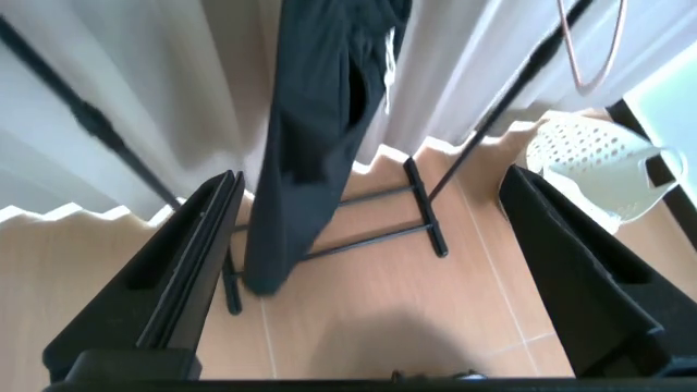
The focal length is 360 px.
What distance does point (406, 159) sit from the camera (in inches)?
58.05

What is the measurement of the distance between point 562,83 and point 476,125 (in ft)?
1.073

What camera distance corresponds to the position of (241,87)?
34.46 inches

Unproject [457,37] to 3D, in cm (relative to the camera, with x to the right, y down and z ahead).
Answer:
(28.7, -40.9, 90.5)

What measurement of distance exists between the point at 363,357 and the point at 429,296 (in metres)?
0.312

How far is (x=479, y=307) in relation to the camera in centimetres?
125.3

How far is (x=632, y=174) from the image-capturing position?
48.85 inches

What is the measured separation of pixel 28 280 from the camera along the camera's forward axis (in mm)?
1207

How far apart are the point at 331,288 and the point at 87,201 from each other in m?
0.876

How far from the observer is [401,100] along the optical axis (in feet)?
3.834

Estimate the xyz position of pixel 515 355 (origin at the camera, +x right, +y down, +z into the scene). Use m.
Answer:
(0.573, 0.535, 1.190)

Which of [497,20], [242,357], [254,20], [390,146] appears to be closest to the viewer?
[254,20]

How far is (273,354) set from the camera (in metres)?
1.149

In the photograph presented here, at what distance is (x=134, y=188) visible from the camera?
3.668 feet

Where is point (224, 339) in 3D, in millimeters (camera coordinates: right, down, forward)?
(-395, 466, 1160)

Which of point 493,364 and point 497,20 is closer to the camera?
point 497,20

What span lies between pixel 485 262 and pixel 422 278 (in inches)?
9.94

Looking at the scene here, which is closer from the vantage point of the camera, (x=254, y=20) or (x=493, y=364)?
(x=254, y=20)

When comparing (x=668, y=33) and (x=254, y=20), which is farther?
(x=668, y=33)

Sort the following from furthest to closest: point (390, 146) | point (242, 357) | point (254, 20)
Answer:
point (390, 146) > point (242, 357) > point (254, 20)

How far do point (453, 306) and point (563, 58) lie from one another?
0.898 metres

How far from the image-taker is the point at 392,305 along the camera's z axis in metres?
1.240

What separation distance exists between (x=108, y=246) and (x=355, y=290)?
2.952 ft
